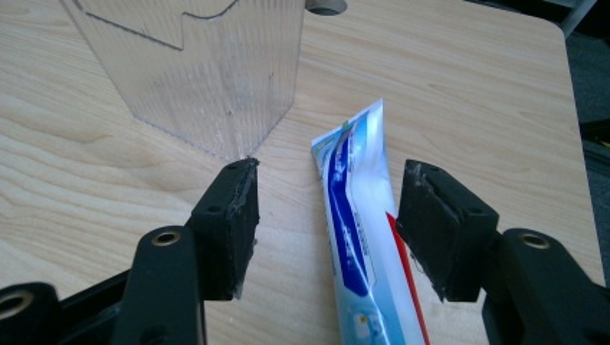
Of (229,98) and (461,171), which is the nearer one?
(229,98)

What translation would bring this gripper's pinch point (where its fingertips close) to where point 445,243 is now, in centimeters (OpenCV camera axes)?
(2.7, 1.1, -3.4)

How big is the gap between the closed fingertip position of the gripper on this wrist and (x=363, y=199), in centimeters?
5.8

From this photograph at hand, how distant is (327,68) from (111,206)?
0.20 metres

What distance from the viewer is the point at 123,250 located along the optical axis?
175 millimetres

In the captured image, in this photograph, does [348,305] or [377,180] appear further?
[377,180]

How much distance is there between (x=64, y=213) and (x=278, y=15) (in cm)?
17.0

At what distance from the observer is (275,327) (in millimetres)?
156

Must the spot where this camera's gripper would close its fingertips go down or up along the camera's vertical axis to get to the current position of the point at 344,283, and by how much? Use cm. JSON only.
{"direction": "down", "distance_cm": 4.2}

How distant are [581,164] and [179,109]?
0.28m

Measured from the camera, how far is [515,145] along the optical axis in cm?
23.4

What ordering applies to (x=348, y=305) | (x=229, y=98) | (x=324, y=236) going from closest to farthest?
(x=348, y=305), (x=229, y=98), (x=324, y=236)

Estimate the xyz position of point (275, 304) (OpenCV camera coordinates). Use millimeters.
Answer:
(-15, 69, 163)

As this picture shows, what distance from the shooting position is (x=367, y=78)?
0.27m

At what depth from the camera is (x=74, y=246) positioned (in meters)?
0.17

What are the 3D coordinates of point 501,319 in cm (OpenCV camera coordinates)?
(4.1, 3.1, 6.5)

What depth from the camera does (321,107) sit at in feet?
0.81

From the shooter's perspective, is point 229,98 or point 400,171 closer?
point 229,98

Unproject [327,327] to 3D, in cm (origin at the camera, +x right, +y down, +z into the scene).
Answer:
(1.2, 7.8, 15.7)

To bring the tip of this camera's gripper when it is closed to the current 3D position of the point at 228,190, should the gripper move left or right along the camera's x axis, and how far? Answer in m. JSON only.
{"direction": "left", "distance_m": 0.029}

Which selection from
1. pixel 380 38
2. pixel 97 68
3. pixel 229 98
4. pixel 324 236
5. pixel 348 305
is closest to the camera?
pixel 348 305

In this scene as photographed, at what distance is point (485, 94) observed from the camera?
26.5cm

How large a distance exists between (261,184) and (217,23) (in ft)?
0.34

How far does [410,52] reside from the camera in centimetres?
29.5

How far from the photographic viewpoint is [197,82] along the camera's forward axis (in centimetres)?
15.7

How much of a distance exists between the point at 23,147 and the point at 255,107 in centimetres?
16.5

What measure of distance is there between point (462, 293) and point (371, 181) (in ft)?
0.33
